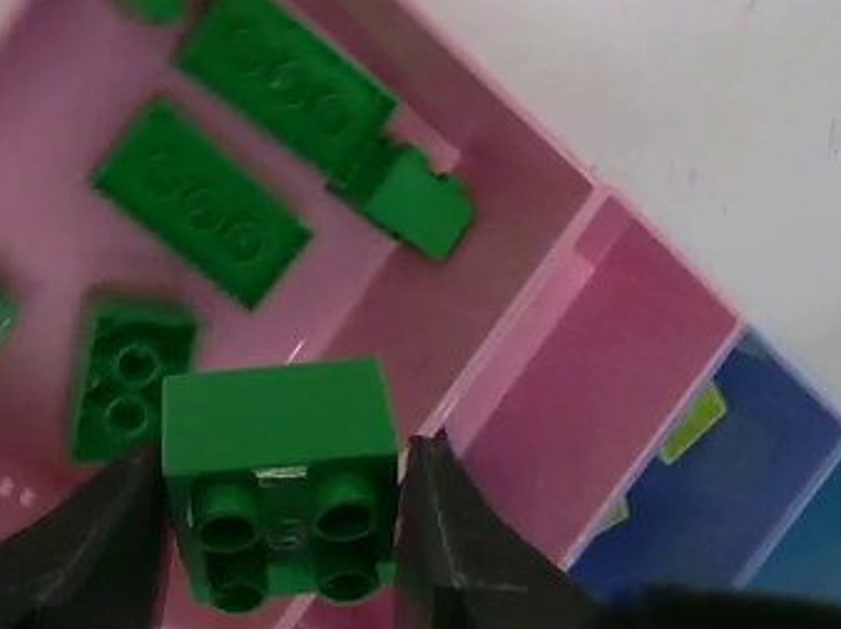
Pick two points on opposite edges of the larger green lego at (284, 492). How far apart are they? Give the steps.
Physical span ≈ 3.3 cm
Edge pixels: (274, 369), (293, 592)
Span in pixels = √((293 − 274)² + (592 − 369)²) = 224 px
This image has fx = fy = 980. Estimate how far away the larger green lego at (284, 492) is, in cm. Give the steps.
Distance = focal length × physical span / span in pixels = 980 × 3.3 / 224 = 14.4 cm
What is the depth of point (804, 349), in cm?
41.6
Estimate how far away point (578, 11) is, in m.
0.325
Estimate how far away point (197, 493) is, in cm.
13.5
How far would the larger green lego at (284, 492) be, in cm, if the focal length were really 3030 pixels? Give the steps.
Distance = focal length × physical span / span in pixels = 3030 × 3.3 / 224 = 44.6 cm
